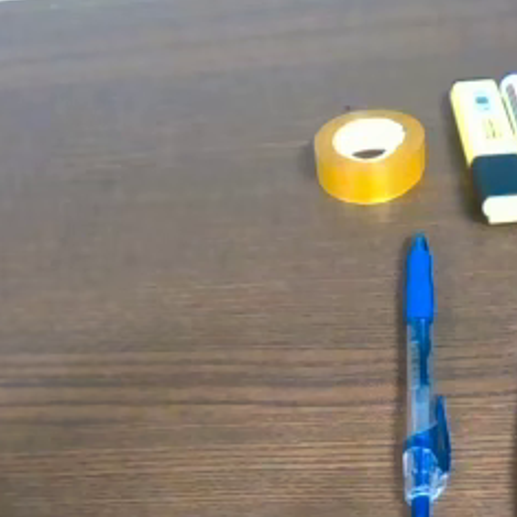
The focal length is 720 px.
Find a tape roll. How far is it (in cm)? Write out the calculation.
Pixel: (368, 144)
Endpoints: (315, 157), (423, 157)
Size in the image = 423 - 315 = 108 px
Real size ~ 5.3 cm
Distance = focal length * real size / size in the image = 720 * 5.3 / 108 = 35.3 cm
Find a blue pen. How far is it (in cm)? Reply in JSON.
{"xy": [427, 427], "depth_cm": 25.1}
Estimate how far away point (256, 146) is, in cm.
39.2
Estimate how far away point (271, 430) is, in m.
0.266
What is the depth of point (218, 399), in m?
0.277
